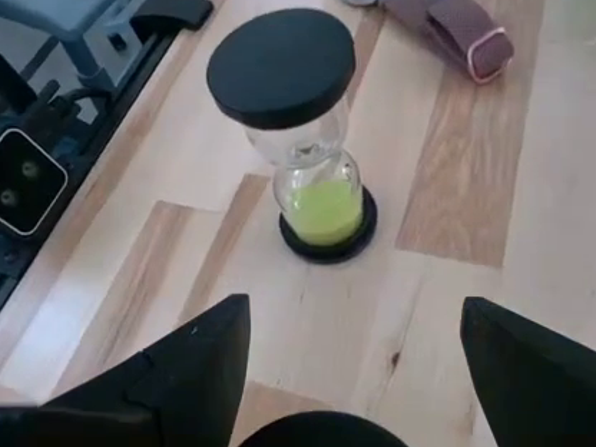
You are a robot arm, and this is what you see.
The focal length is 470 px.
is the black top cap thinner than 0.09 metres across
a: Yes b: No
a: Yes
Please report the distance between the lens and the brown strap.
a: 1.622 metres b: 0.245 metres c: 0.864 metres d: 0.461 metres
b: 0.245 metres
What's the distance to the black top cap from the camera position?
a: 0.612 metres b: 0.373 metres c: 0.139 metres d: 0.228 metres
c: 0.139 metres
